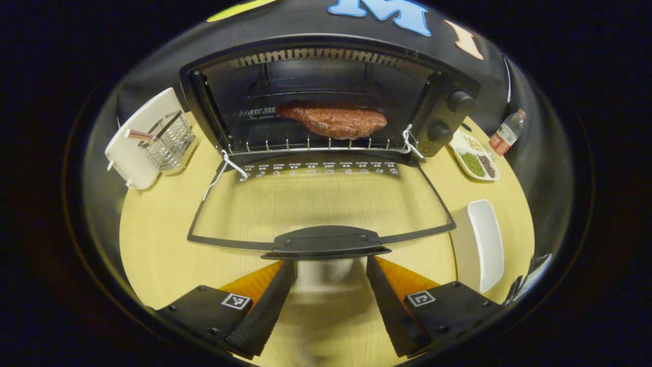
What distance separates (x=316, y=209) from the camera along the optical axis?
0.193 meters

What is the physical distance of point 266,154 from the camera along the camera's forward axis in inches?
8.35

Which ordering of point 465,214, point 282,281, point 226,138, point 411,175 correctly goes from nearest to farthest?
1. point 282,281
2. point 465,214
3. point 226,138
4. point 411,175

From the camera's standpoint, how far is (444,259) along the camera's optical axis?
15.5cm

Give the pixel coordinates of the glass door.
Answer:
(321, 204)

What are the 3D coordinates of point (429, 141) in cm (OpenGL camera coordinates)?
(15.0, 7.5, -19.5)

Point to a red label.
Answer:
(503, 137)

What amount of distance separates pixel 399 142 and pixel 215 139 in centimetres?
25.2

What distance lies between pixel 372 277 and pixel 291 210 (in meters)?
0.124

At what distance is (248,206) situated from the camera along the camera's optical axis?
19.0 centimetres

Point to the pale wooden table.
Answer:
(163, 244)

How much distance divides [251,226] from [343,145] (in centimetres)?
16.1

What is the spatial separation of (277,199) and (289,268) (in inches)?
3.92

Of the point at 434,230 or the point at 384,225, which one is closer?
the point at 434,230

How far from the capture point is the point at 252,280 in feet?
0.311

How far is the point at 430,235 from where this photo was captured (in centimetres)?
14.6

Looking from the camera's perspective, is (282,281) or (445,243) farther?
(445,243)

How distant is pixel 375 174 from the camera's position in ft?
0.730

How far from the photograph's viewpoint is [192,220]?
0.578ft

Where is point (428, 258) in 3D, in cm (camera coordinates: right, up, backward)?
(12.9, -10.3, -15.9)
